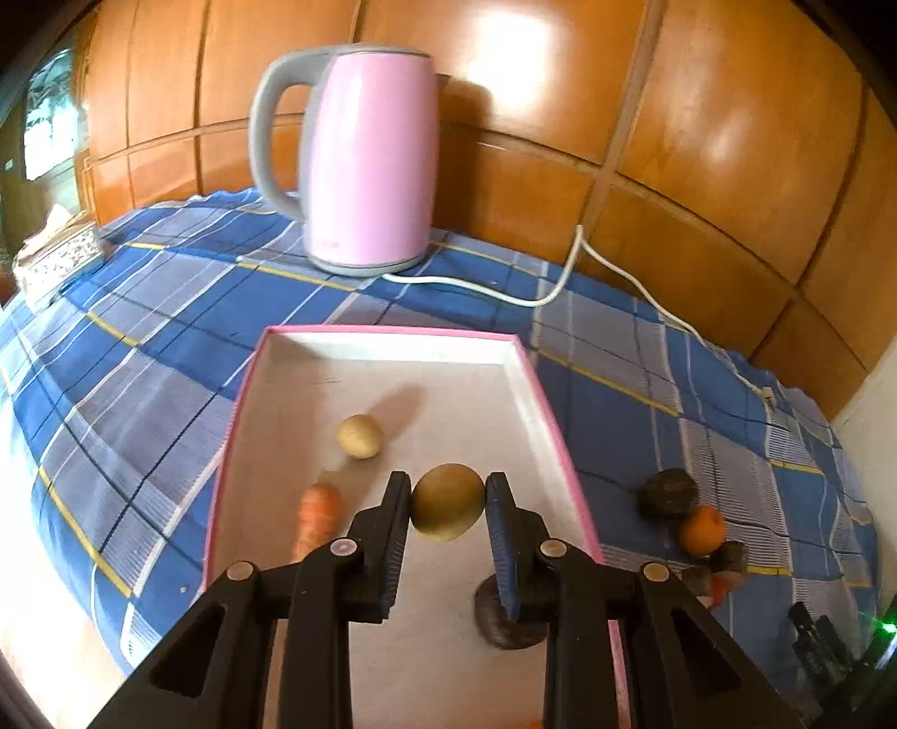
(1) How wide does the pale round fruit seen at (449, 494) measure in mm? Tell me briefly.
Solution: 24 mm, roughly.
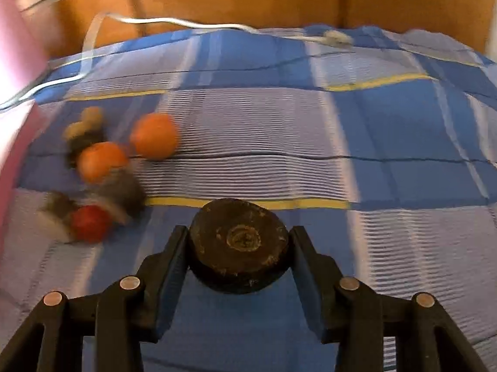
(2) How wide does the dark round fruit seen at (238, 242) measure in mm? Tell me briefly.
Solution: 40 mm, roughly.
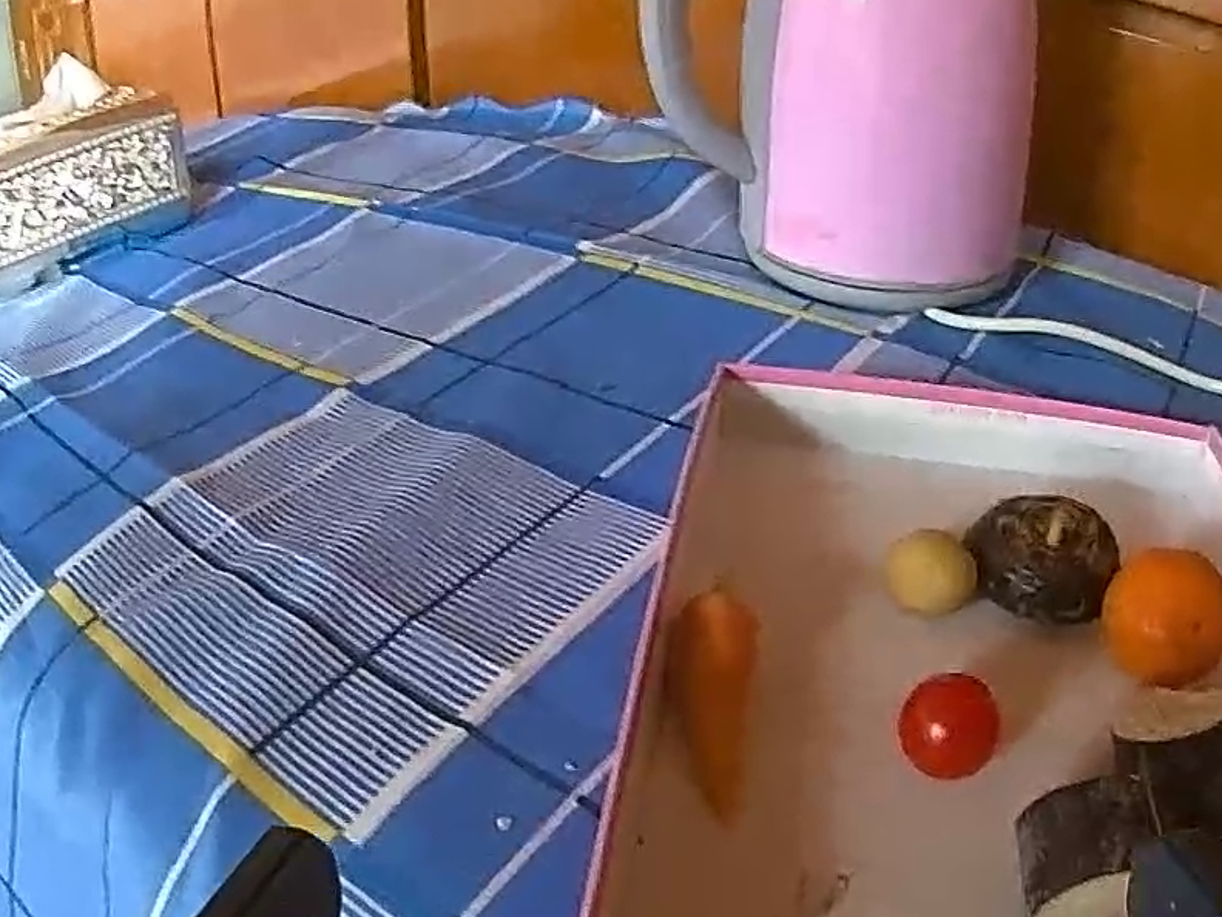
(3) How wide does the small red tomato measure in mm? Tell me briefly.
Solution: 25 mm, roughly.
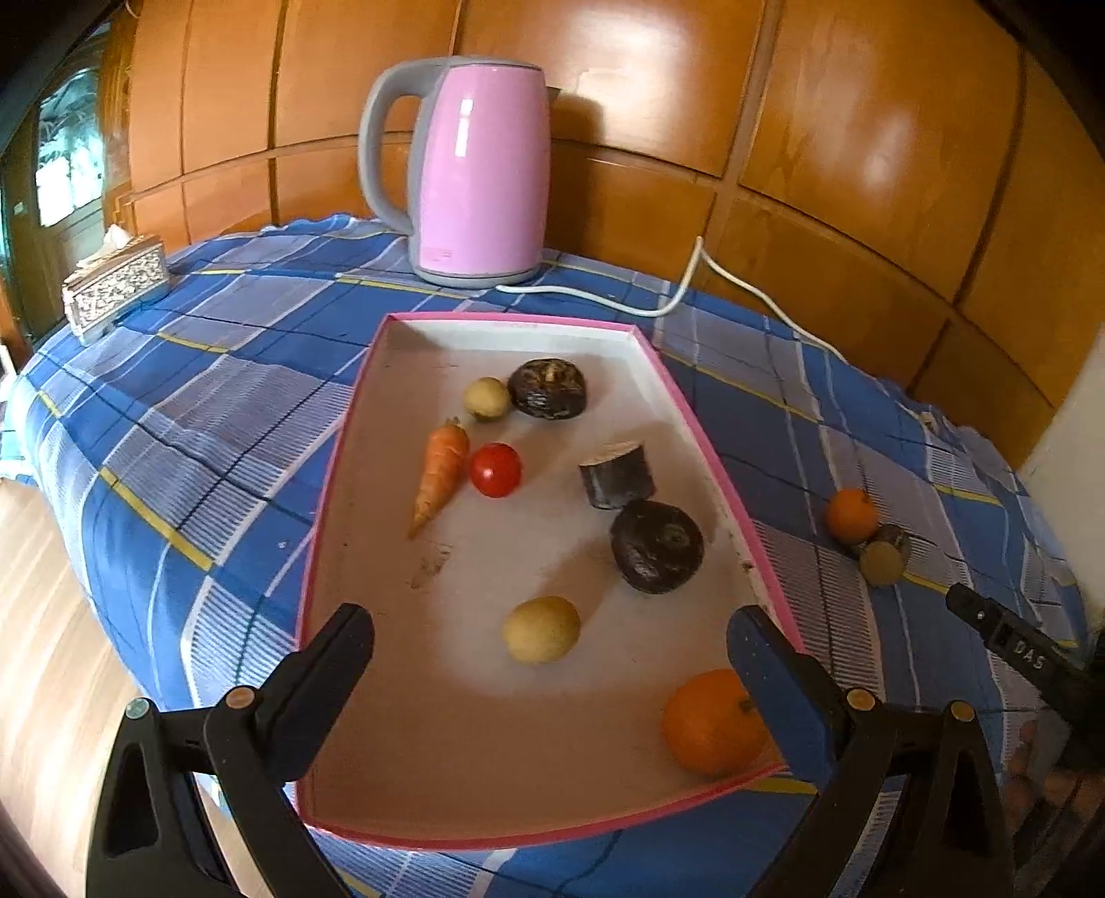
(4) How wide does the red tomato measure in mm? Tell me briefly.
Solution: 24 mm, roughly.
